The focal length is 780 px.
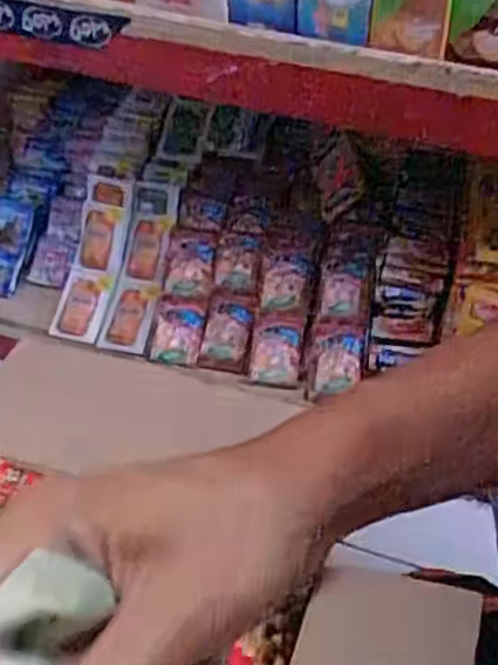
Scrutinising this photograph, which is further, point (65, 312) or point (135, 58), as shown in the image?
point (65, 312)

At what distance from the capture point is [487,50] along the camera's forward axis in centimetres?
53.5

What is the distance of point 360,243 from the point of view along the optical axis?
902mm

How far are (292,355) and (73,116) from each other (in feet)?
1.553

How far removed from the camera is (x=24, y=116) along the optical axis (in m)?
1.107

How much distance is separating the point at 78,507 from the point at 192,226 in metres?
0.740

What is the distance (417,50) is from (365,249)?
36.3cm

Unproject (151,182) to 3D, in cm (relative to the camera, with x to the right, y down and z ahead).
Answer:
(-12.2, -18.8, 97.9)

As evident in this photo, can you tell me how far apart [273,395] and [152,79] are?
0.395m

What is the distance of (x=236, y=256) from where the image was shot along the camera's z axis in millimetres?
944

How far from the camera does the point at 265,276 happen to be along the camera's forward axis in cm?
93.4

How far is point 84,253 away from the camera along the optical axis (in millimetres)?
969

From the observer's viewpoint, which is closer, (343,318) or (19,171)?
(343,318)

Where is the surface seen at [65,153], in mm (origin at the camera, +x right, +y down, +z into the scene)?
(-260, -254, 1110)

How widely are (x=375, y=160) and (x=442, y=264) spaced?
0.534 ft

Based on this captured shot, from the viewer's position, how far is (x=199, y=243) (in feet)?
3.124

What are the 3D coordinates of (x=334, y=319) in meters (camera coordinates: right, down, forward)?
(0.098, -0.015, 0.896)

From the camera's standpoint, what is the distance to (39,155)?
112.2 centimetres

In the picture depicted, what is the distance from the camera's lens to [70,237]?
1.044 m

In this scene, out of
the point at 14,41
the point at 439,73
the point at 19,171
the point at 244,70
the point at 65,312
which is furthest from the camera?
the point at 19,171

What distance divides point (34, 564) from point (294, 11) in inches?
18.47

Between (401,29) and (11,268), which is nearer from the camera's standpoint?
(401,29)

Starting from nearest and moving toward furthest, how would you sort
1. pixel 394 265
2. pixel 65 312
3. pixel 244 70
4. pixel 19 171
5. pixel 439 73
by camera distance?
pixel 439 73 → pixel 244 70 → pixel 394 265 → pixel 65 312 → pixel 19 171
